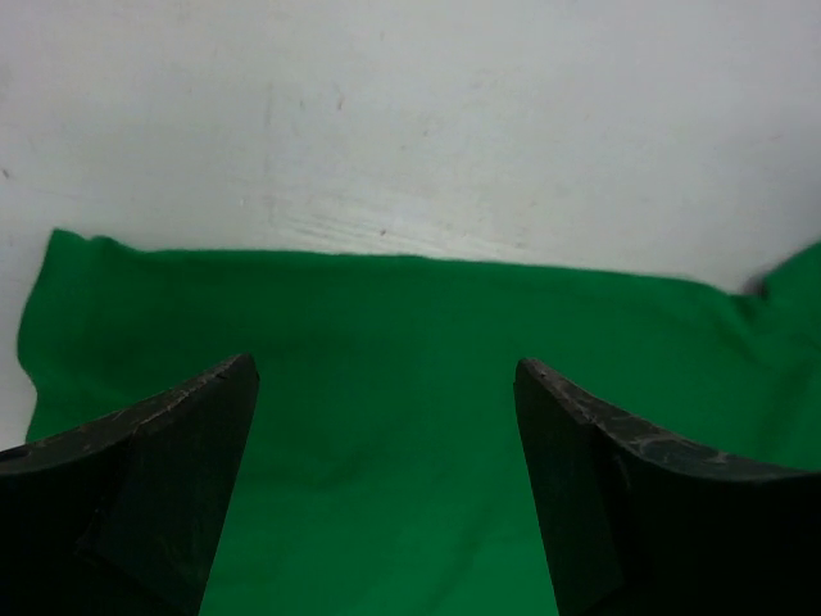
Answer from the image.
Prompt: Along the gripper's forward direction, how far do the fingertips have left to the green cloth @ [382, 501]? Answer in a sentence.
Response: It's 0.005 m.

